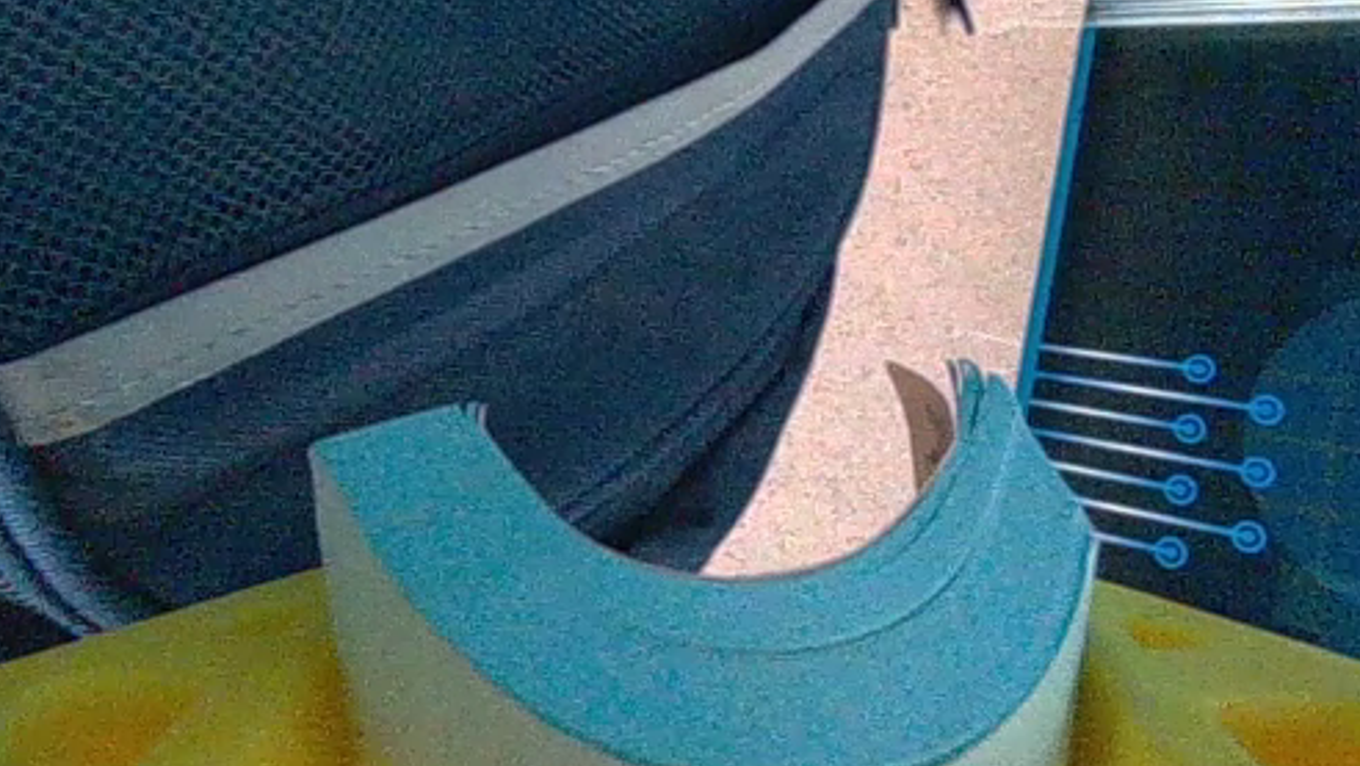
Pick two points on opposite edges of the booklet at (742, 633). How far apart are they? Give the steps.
Real size ≈ 5.3 cm
Opposite edges: (335, 633), (1084, 633)
Apparent size = 1084 − 335 = 749 px
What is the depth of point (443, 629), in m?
0.07
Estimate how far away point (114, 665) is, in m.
0.07
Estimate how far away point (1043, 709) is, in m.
0.07
